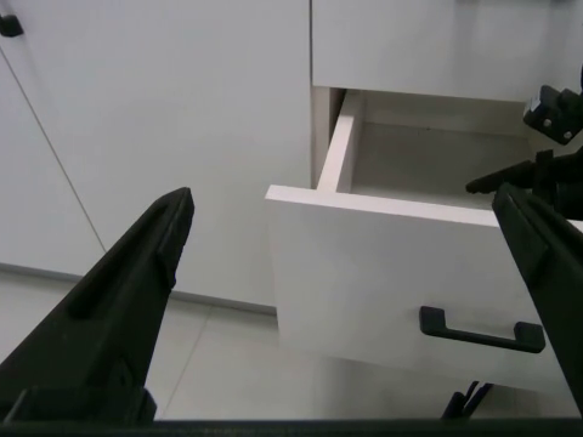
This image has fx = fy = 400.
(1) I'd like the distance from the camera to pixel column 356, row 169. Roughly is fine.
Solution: 60 cm
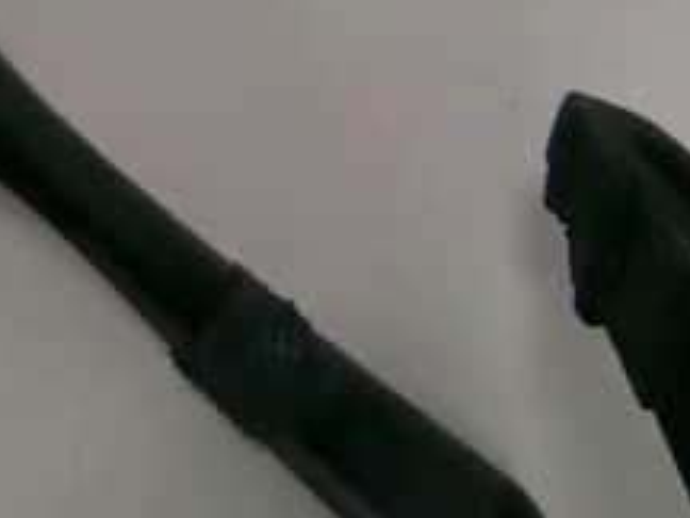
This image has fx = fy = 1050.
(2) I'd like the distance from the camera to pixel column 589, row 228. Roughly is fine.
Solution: 12 cm
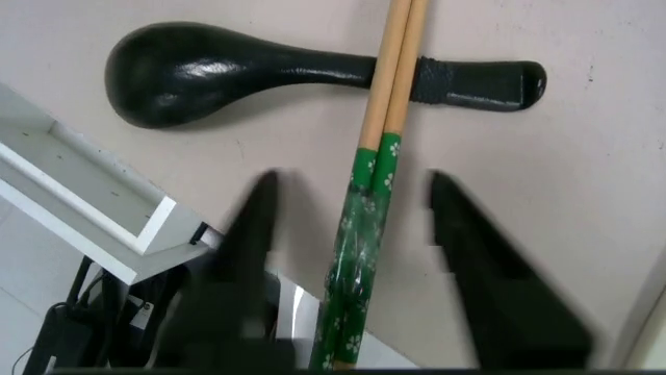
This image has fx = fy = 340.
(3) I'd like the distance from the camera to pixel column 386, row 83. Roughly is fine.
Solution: 11 cm
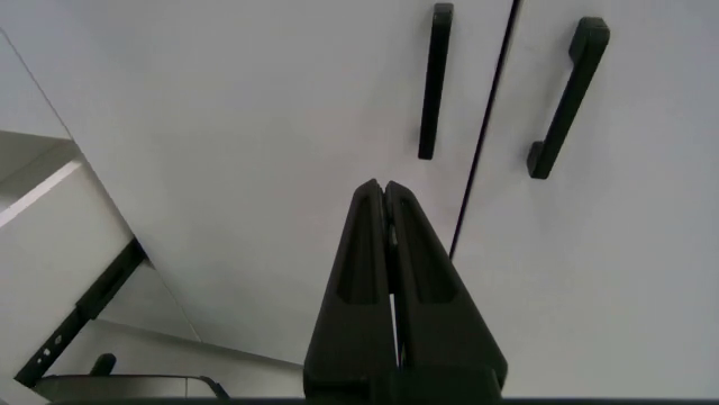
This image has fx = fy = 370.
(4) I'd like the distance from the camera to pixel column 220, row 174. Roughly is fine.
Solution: 36 cm
